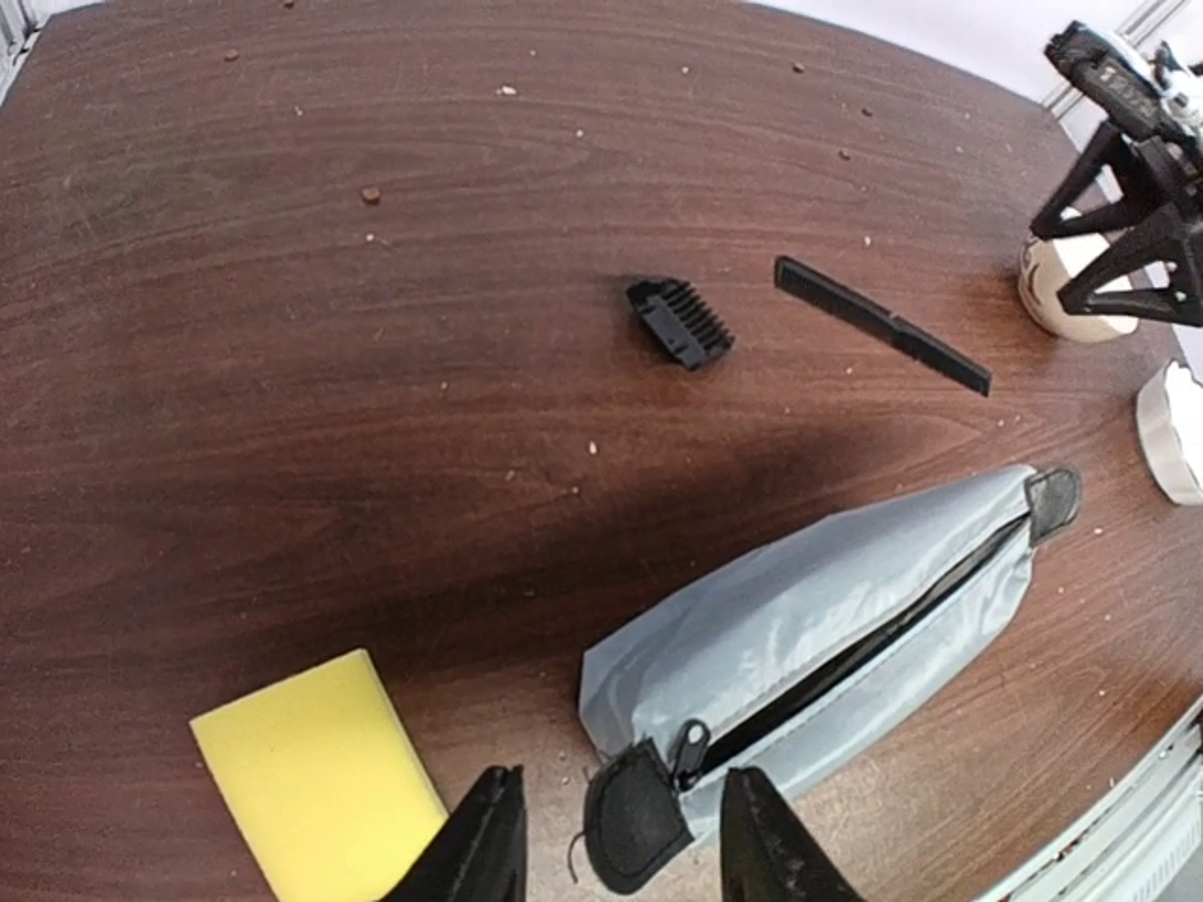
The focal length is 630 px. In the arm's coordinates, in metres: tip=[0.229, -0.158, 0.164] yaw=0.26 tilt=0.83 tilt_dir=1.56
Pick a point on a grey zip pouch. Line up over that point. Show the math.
Grey zip pouch: at (828, 621)
Spot straight below the gripper: (513, 738)
Offset right in the image: about 0.079 m
Offset up in the image: about 0.038 m
Image right, in the arm's axes = (cos(yaw), sin(yaw)) = (cos(0.26), sin(0.26)) = (0.966, 0.257)
Image up, in the arm's axes = (-sin(yaw), cos(yaw)) = (-0.257, 0.966)
Move = offset right * image right + offset up * image up = 0.079 * (0.966, 0.257) + 0.038 * (-0.257, 0.966) = (0.067, 0.057) m
Goal = tip + move = (0.229, -0.158) + (0.067, 0.057) = (0.296, -0.101) m
Distance to move = sqrt(0.067^2 + 0.057^2) = 0.088 m
Lined up before moving (within 0.02 m)? 0.088 >= 0.02, so no
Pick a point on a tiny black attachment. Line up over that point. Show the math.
Tiny black attachment: at (679, 320)
Spot straight below the gripper: (513, 738)
Offset right in the image: about 0.069 m
Offset up in the image: about 0.195 m
Image right, in the arm's axes = (cos(yaw), sin(yaw)) = (cos(0.26), sin(0.26)) = (0.966, 0.257)
Image up, in the arm's axes = (-sin(yaw), cos(yaw)) = (-0.257, 0.966)
Move = offset right * image right + offset up * image up = 0.069 * (0.966, 0.257) + 0.195 * (-0.257, 0.966) = (0.017, 0.206) m
Goal = tip + move = (0.229, -0.158) + (0.017, 0.206) = (0.246, 0.048) m
Distance to move = sqrt(0.017^2 + 0.206^2) = 0.207 m
Lined up before moving (within 0.02 m)? 0.207 >= 0.02, so no
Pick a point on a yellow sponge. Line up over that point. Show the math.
Yellow sponge: at (311, 790)
Spot straight below the gripper: (513, 738)
Offset right in the image: about -0.074 m
Offset up in the image: about -0.022 m
Image right, in the arm's axes = (cos(yaw), sin(yaw)) = (cos(0.26), sin(0.26)) = (0.966, 0.257)
Image up, in the arm's axes = (-sin(yaw), cos(yaw)) = (-0.257, 0.966)
Move = offset right * image right + offset up * image up = -0.074 * (0.966, 0.257) + (-0.022) * (-0.257, 0.966) = (-0.066, -0.040) m
Goal = tip + move = (0.229, -0.158) + (-0.066, -0.040) = (0.163, -0.198) m
Distance to move = sqrt((-0.066)^2 + (-0.040)^2) = 0.077 m
Lined up before moving (within 0.02 m)? 0.077 >= 0.02, so no
